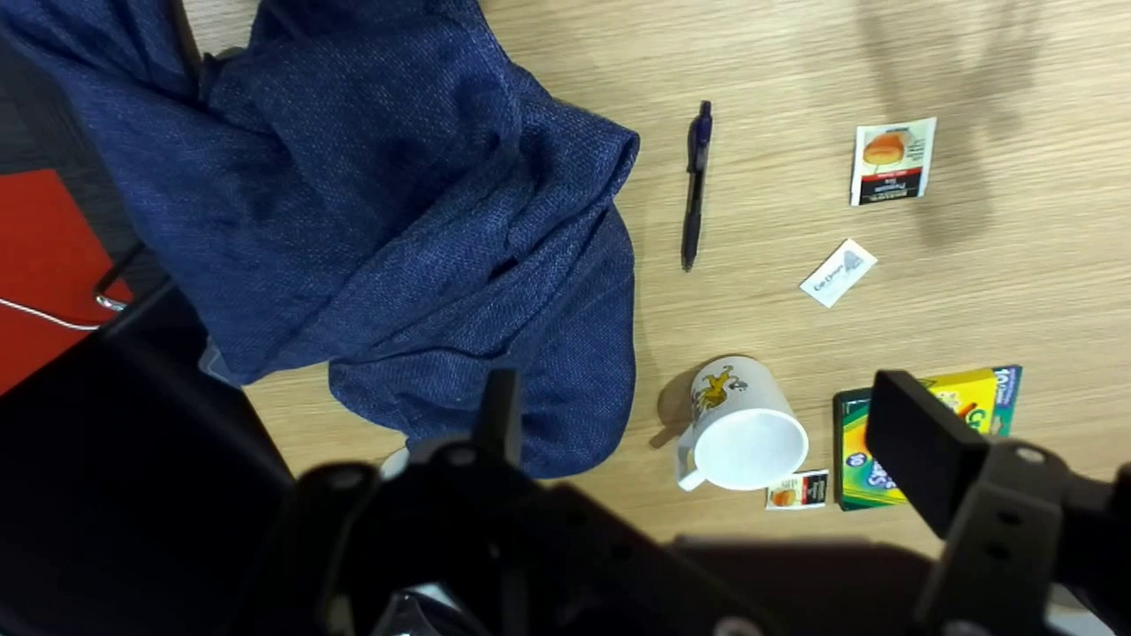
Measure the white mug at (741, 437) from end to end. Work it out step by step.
True span ≈ 12.1 cm
Edges: (740, 356), (742, 489)
Apparent span = √((742 - 740)² + (489 - 356)²) = 133 px
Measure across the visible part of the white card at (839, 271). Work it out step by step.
True span ≈ 5.7 cm
Edges: (813, 297), (863, 249)
Apparent span = √((863 - 813)² + (297 - 249)²) = 69 px
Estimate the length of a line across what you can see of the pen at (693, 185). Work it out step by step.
True span ≈ 13.7 cm
Edges: (684, 269), (703, 101)
Apparent span = √((703 - 684)² + (269 - 101)²) = 169 px
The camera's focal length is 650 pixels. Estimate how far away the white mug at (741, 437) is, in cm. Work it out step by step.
Depth = focal length · true span / apparent span = 650 · 12.1 / 133 = 59.1 cm
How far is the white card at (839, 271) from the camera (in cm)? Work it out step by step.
Depth = focal length · true span / apparent span = 650 · 5.7 / 69 = 53.7 cm
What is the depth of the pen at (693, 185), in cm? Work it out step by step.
Depth = focal length · true span / apparent span = 650 · 13.7 / 169 = 52.7 cm
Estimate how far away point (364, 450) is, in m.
0.673
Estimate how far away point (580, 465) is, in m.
0.633
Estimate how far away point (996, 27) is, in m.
0.450
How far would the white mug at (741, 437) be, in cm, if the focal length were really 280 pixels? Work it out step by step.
Depth = focal length · true span / apparent span = 280 · 12.1 / 133 = 25.5 cm
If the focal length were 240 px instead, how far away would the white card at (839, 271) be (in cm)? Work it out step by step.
Depth = focal length · true span / apparent span = 240 · 5.7 / 69 = 19.8 cm
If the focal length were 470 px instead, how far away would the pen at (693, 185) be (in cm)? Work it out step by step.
Depth = focal length · true span / apparent span = 470 · 13.7 / 169 = 38.1 cm
